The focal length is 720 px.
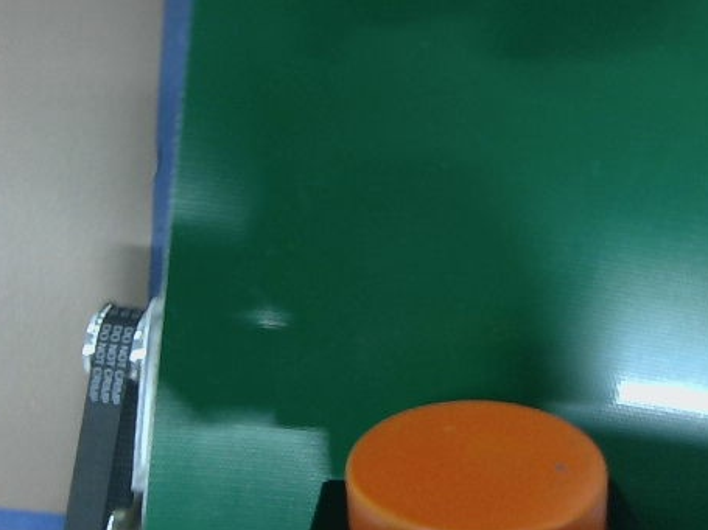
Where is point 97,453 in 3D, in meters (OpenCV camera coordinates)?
(-0.094, 0.069, 0.274)

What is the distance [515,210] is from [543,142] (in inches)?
0.70

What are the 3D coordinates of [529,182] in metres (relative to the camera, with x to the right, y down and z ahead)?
(0.043, -0.020, 0.174)

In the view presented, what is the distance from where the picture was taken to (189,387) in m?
0.193

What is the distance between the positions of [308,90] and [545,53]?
5.7 centimetres

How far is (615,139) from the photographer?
0.171m

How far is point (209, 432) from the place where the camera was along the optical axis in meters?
0.195

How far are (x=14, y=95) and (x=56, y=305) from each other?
0.077 meters

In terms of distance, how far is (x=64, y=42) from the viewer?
259 mm

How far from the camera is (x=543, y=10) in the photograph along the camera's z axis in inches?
6.56

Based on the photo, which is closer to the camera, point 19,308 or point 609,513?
point 609,513

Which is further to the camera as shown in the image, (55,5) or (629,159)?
(55,5)

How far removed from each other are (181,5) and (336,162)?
0.371 ft

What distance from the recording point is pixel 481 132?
6.81 inches

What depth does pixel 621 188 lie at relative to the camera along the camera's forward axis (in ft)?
0.568

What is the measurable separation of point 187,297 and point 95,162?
0.342 feet

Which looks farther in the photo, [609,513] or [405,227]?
[405,227]

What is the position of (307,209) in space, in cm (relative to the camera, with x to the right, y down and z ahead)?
(-1.1, -1.4, 18.0)

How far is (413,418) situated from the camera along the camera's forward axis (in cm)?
15.3

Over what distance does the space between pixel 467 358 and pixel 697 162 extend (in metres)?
0.075

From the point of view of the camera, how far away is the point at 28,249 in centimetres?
27.6

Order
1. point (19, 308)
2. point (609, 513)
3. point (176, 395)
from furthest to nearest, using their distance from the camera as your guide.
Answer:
point (19, 308) > point (176, 395) > point (609, 513)

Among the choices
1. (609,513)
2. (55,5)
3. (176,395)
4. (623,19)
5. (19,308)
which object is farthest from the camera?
(19,308)
